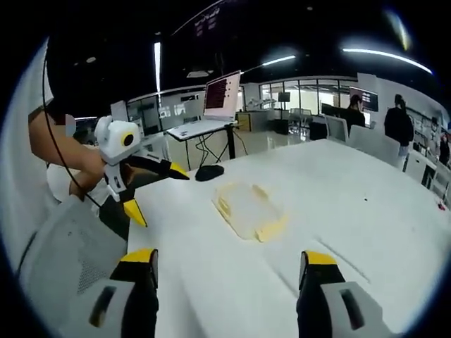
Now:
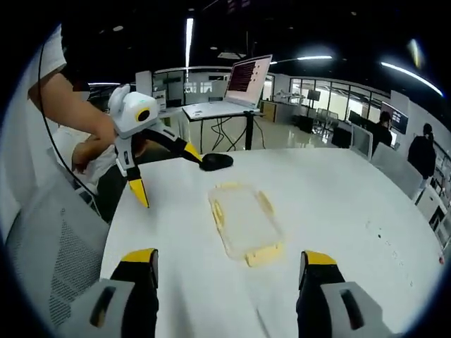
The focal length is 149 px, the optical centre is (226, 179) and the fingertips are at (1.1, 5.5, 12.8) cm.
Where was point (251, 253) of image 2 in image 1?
[259, 230]
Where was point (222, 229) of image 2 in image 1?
[230, 219]
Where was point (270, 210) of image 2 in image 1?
[265, 196]
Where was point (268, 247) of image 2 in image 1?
[271, 222]
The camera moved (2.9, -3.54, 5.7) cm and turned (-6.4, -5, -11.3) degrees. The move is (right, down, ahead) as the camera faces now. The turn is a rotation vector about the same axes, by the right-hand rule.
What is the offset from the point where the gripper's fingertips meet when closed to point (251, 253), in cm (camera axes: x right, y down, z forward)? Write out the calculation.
In image 1: (259, 230)
Lens distortion: too large to triangulate
Depth by eye ≈ 20.4 cm
Right of the camera ≈ 3.9 cm
Down from the camera ≈ 11.3 cm
Offset = (right, down, depth) - fingertips = (3.9, 11.3, 20.4) - (1.1, 5.5, 12.8) = (2.8, 5.8, 7.6) cm
Between the fingers? no
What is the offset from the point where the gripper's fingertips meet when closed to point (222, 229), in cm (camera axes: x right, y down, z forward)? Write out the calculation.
In image 1: (230, 219)
Lens distortion: small
Without the rotation = (230, 219) rotated by (6.4, 5, 11.3) degrees = (237, 203)
Disparity in y = 203 - 229 = -26 px
Pixels from centre = 203 - 179 = 24 px
Depth = (focal length · move down - pixels from centre · move ahead) / disparity = (149 · (-3.54) - 24 · 5.7) / (-26) = (-527.46 - 136.8) / (-26) = -664.26 / (-26) = 25.5 cm
Right of the camera ≈ -0.7 cm
Down from the camera ≈ 9.0 cm
Offset = (right, down, depth) - fingertips = (-0.7, 9.0, 25.5) - (1.1, 5.5, 12.8) = (-1.8, 3.5, 12.7) cm
Between the fingers? no
